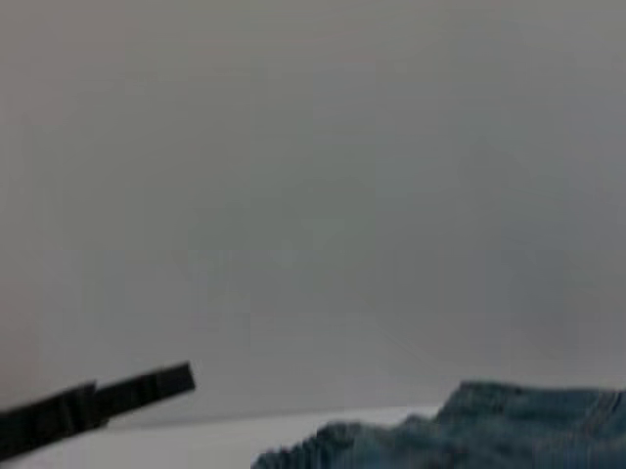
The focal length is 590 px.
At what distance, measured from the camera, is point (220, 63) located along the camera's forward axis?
50.6cm

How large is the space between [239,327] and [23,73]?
12.94 inches

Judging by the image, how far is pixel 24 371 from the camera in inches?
27.96

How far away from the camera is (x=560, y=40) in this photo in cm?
38.2

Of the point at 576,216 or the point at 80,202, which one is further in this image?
the point at 80,202

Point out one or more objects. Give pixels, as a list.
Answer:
- black bar [99,401]

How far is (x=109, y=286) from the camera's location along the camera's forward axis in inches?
24.43

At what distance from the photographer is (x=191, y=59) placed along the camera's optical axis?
0.517 meters

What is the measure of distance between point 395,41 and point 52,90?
349 millimetres

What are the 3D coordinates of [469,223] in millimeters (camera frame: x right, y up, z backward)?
(111, 9, -440)

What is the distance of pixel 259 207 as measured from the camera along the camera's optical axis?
1.722 feet

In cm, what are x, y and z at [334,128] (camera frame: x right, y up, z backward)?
(1.1, 8.6, -47.4)

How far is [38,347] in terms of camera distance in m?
0.689

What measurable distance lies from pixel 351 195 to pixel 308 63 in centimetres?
11.0

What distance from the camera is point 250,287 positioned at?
1.816 feet

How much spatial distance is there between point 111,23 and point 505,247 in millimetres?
396

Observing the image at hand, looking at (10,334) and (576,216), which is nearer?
(576,216)

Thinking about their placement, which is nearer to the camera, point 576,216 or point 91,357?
point 576,216
